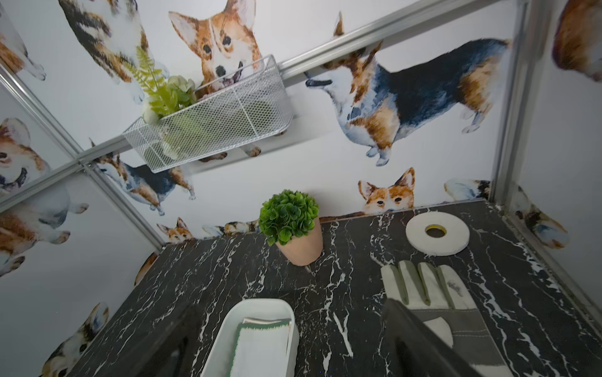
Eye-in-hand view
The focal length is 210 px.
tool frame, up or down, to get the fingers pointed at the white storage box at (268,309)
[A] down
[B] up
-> [A]
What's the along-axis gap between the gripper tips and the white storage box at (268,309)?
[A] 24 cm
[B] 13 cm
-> [A]
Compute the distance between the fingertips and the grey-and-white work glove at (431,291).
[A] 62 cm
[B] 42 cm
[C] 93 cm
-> [B]
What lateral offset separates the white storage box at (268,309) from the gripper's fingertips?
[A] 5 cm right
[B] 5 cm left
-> [B]
